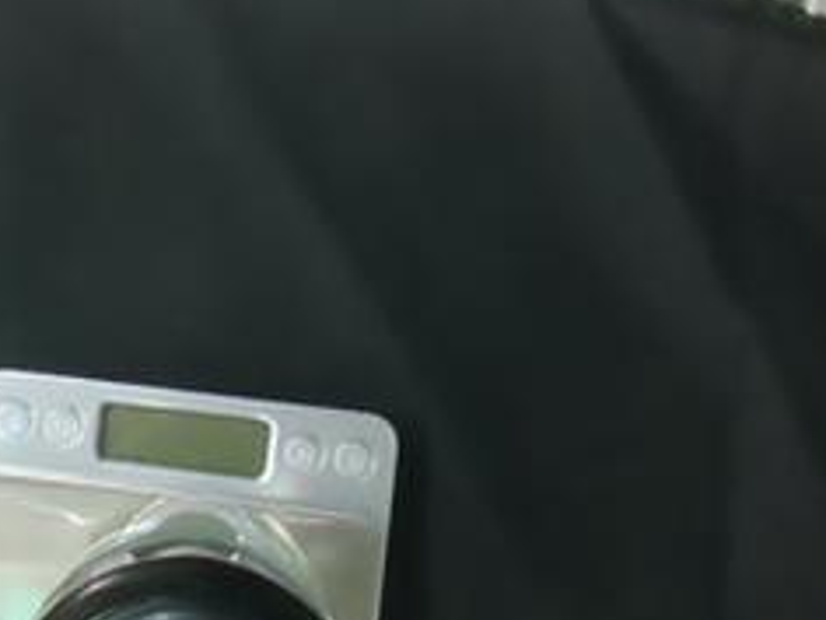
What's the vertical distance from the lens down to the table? 40 cm
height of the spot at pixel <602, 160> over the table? 0 cm
